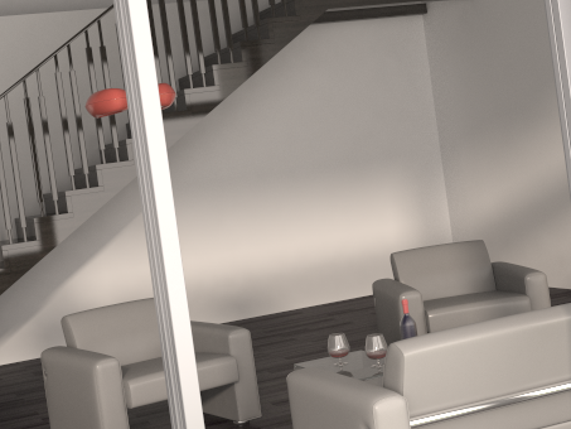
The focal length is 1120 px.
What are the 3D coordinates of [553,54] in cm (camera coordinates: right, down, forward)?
(94, -56, 392)

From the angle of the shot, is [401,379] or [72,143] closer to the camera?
[401,379]

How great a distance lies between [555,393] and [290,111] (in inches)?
260

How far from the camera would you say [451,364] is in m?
4.17

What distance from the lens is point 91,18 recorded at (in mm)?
9961

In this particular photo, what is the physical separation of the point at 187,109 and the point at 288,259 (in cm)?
210

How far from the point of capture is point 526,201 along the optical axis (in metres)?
10.0

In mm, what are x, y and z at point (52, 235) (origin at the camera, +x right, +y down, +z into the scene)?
(-1851, 164, 8838)

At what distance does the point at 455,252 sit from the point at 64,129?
3.34 metres

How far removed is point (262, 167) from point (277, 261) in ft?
2.98

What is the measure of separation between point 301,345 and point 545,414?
14.1 ft

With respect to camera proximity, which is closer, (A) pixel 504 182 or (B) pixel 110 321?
(B) pixel 110 321

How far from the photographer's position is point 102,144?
899cm

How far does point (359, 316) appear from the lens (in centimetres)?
971

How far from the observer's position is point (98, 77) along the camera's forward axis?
9.98 m

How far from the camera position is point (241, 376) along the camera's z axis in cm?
618

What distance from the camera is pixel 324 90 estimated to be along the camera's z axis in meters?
10.8

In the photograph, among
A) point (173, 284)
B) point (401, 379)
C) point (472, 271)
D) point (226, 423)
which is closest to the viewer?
point (173, 284)

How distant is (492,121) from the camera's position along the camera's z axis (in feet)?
34.0

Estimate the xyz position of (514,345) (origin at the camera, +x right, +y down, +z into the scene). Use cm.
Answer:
(87, 49, 427)

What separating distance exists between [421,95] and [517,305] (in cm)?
473

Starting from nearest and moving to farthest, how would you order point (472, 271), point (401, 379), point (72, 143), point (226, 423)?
point (401, 379) → point (226, 423) → point (472, 271) → point (72, 143)

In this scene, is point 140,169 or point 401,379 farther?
point 401,379
